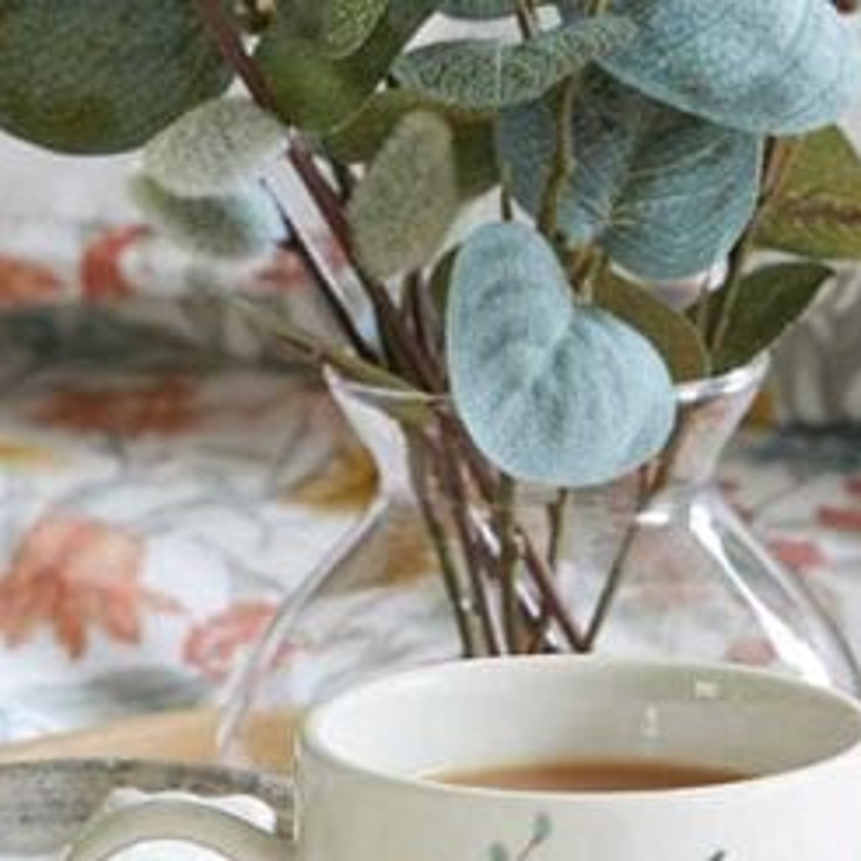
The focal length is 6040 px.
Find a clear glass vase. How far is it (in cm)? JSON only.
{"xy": [589, 551], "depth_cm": 97.6}
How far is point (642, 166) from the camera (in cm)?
91.4
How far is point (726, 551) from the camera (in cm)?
98.8
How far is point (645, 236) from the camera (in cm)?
91.7
